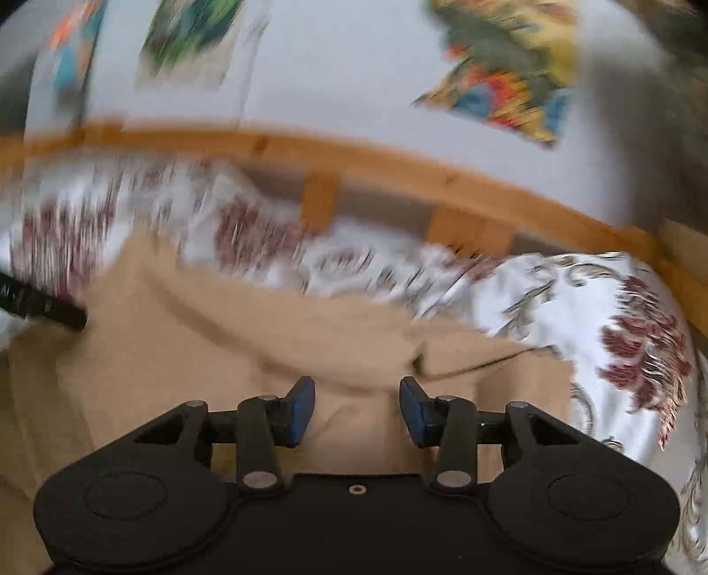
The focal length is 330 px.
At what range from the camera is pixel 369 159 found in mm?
418

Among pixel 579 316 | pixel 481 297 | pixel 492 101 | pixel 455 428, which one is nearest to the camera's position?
pixel 455 428

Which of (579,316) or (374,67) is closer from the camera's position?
(579,316)

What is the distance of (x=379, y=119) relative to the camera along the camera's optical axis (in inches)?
17.70

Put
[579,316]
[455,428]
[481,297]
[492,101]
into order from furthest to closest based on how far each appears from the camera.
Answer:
[492,101], [481,297], [579,316], [455,428]

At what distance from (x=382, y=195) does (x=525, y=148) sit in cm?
24.0

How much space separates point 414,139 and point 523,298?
0.959 feet

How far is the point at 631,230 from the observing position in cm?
38.0

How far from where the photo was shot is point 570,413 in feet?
0.689

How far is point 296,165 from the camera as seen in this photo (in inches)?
17.39

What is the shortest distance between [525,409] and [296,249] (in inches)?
14.63

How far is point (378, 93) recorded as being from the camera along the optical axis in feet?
1.424

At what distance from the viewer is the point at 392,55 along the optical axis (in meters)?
0.402

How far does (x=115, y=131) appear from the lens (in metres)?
0.456

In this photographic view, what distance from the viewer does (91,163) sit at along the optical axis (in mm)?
345

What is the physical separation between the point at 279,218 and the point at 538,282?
0.359 metres

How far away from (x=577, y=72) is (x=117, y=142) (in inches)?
32.68

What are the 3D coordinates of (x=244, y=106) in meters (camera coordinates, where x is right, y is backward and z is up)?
(-0.199, -0.475, 0.344)

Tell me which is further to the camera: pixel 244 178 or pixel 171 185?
pixel 244 178

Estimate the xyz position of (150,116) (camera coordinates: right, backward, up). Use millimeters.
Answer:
(-428, -495, 386)

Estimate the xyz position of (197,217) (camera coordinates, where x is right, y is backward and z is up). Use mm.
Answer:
(-226, -411, 122)

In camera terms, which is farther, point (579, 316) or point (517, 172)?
point (517, 172)

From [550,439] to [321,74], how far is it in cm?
55.6
